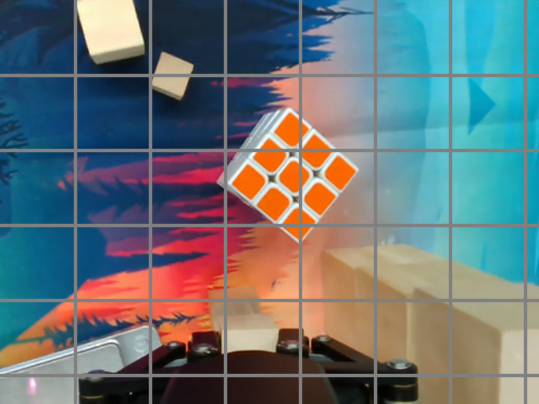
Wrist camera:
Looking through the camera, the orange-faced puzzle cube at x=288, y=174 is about 11 in away.
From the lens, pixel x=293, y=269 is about 14 in away.
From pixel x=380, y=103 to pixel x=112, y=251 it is 8 in.
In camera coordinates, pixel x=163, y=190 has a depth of 13 in.
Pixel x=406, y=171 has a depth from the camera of 14 in.
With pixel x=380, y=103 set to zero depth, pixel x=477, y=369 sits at -6 in.
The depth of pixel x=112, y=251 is 13 in.
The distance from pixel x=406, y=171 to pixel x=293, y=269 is 4 in.
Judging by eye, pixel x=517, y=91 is 15 in from the camera.
